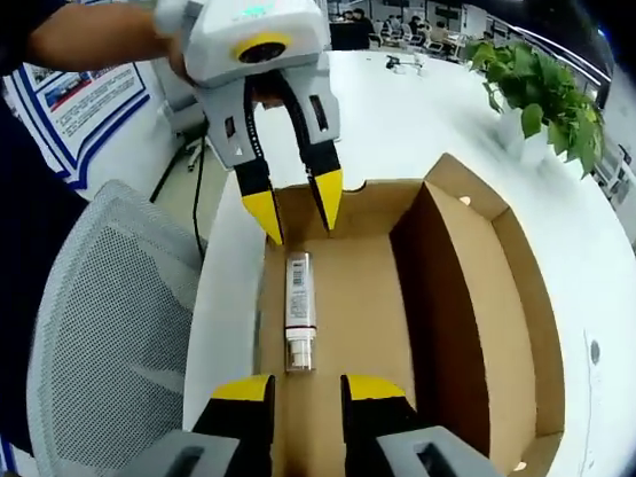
Give me the depth of the brown cardboard shoe box at <433, 305>. Use millimetres.
199 mm.

Would you say the tube at <300, 328> is wider than 56 mm? True or false?
False.

Give the depth of the tube at <300, 328> relative to the camera. Use millimetres.
212 mm.

Say how far the tube at <300, 328> is from the brown cardboard shoe box at <433, 305>. Use millimetres.
124 mm.

